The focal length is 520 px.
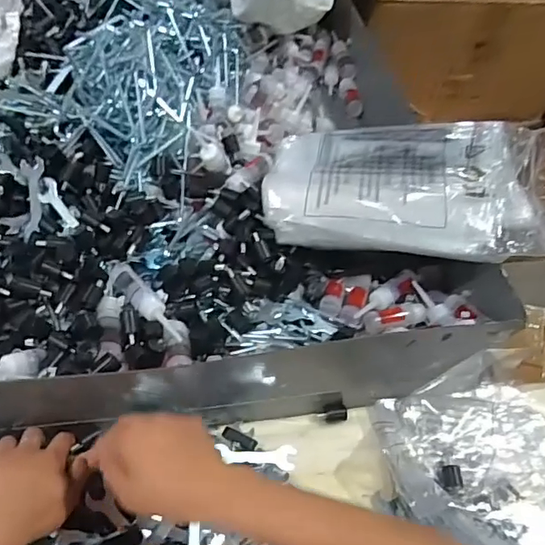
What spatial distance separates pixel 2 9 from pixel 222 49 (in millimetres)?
465

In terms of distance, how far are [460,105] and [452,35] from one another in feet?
0.557

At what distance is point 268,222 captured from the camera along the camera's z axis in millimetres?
624

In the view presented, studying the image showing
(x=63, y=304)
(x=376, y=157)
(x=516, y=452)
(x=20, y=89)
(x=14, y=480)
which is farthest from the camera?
(x=20, y=89)

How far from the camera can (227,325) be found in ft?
1.846

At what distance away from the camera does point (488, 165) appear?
2.134 ft

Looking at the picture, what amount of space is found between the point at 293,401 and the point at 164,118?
389 millimetres

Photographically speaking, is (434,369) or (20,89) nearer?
(434,369)

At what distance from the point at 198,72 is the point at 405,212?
0.391m

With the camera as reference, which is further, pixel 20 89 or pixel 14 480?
pixel 20 89

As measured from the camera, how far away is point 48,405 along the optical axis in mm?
493

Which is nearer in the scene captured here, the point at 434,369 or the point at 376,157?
the point at 434,369

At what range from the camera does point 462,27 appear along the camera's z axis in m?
1.179

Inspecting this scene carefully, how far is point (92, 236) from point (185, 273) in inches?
4.27

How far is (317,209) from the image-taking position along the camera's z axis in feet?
2.003

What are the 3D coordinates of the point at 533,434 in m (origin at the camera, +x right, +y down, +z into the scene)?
(0.308, 0.195, 0.620)

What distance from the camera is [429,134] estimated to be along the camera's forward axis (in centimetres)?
71.0

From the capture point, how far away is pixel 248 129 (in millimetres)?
766

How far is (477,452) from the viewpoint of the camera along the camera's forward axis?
59.0 centimetres

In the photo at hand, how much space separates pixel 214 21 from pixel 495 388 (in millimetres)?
666

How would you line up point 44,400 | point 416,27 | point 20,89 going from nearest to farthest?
point 44,400
point 20,89
point 416,27

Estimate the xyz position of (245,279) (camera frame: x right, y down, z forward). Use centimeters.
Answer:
(-3.1, 1.0, 58.5)

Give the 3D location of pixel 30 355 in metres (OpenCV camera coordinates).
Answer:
(-0.239, 0.083, 0.488)
